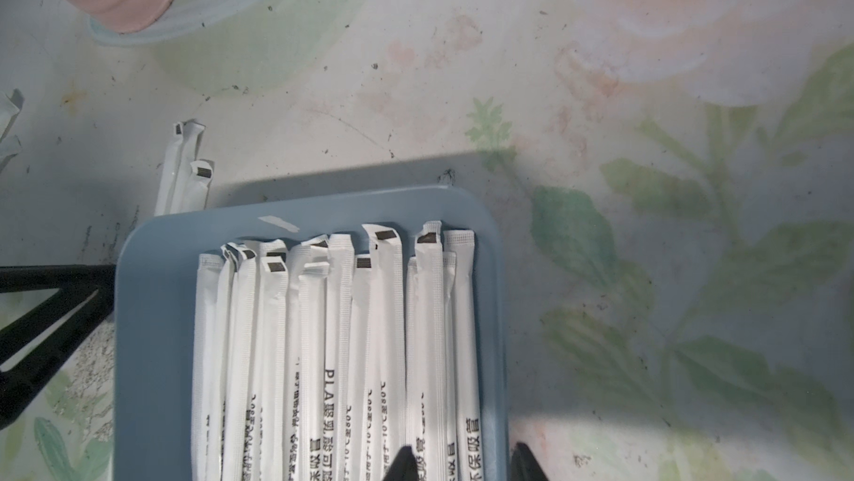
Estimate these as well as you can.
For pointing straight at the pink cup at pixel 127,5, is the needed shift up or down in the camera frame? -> Head up to aim at the pink cup at pixel 127,5.
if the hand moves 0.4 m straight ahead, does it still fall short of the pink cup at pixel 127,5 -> No.
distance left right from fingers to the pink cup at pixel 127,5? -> Best guess: 0.210 m left.
